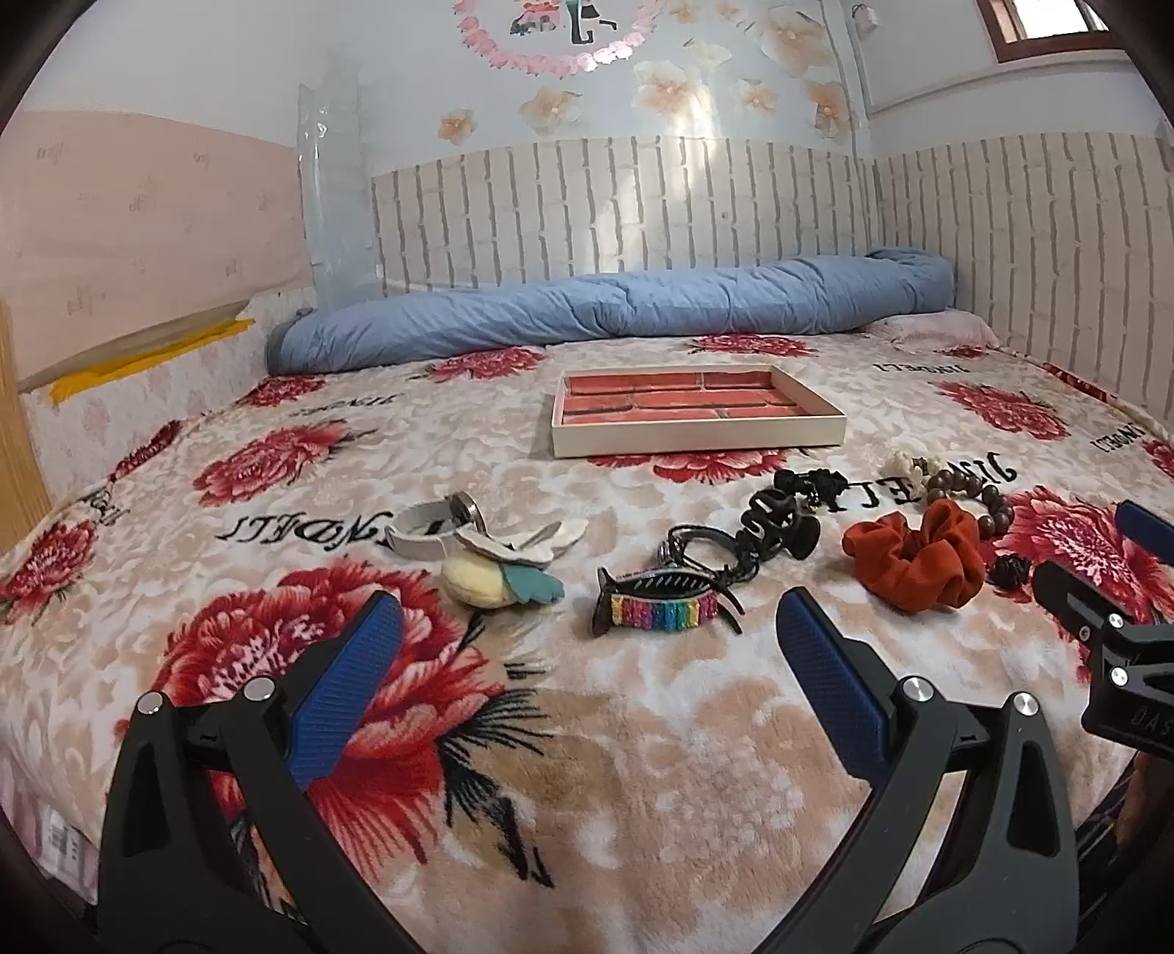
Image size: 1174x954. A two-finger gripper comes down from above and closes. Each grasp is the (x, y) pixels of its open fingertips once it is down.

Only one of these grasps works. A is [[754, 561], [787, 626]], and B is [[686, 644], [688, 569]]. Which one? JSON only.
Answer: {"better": "B", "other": "misses"}

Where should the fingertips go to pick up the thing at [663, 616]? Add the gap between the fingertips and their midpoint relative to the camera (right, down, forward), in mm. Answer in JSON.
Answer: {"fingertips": [[681, 653], [694, 564]], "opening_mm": 77, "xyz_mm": [57, 77, 243]}

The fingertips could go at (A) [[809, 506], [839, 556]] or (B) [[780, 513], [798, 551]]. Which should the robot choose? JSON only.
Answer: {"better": "B", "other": "slips"}

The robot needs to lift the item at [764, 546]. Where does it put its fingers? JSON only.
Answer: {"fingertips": [[725, 519], [836, 549]]}

